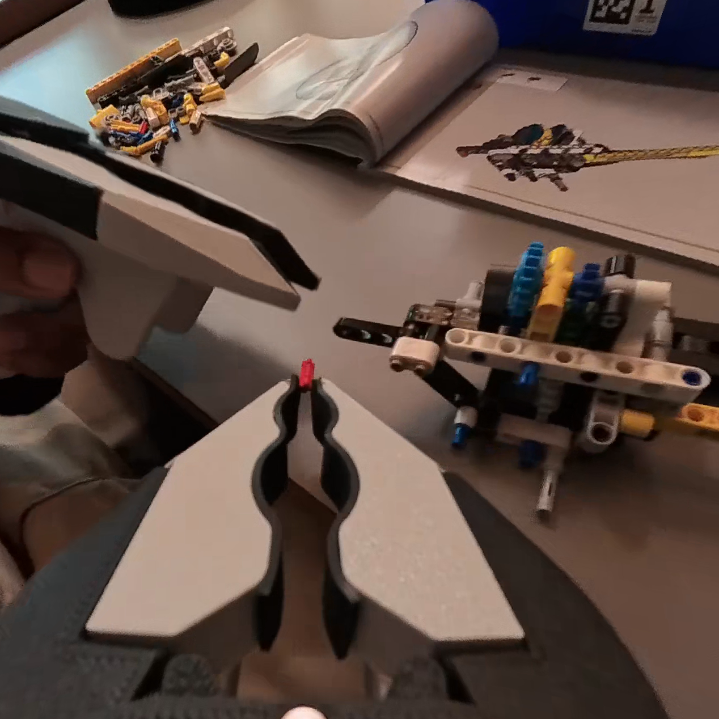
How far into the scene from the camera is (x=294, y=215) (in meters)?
0.28

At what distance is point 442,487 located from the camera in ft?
0.30

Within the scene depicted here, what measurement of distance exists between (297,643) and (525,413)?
0.11 m

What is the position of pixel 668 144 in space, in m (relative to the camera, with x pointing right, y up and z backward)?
(0.151, 0.104, -0.270)

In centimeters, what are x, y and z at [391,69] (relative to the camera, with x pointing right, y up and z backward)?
(1.4, 16.3, -29.5)

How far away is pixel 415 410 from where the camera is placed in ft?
0.62

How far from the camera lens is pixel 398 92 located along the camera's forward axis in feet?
0.95

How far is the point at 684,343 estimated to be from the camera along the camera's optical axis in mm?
178

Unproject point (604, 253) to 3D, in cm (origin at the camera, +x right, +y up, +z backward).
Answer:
(10.8, 4.4, -23.2)

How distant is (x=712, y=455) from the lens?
0.544 ft

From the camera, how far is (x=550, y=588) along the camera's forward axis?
0.231ft

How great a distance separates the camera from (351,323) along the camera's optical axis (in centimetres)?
16.8

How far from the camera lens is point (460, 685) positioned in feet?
0.18
